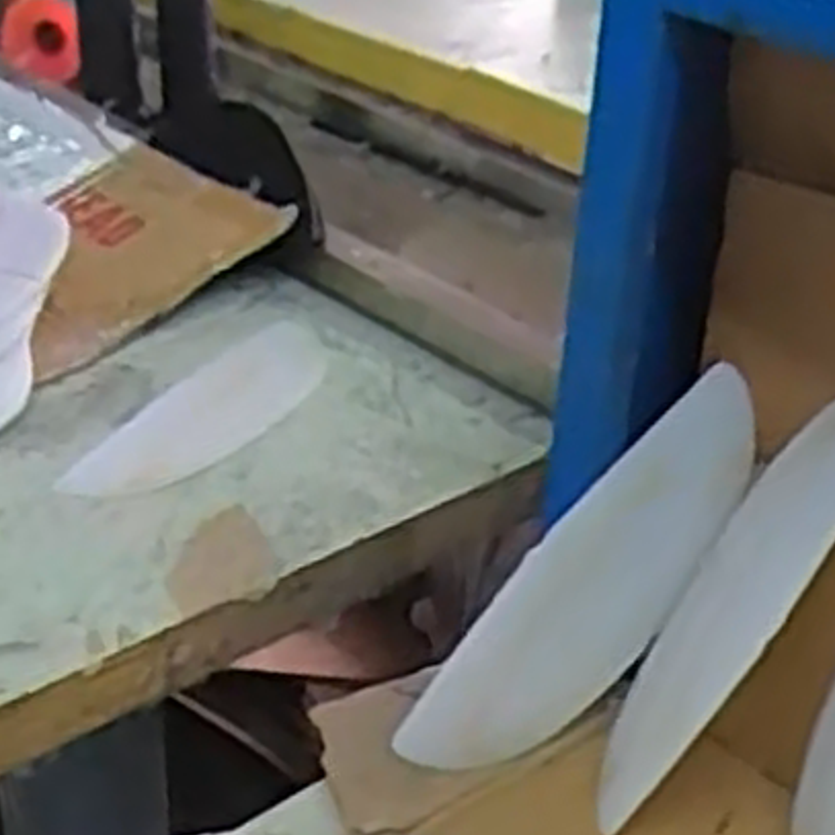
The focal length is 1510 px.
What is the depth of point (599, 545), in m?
0.674
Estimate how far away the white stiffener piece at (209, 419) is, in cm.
84.7
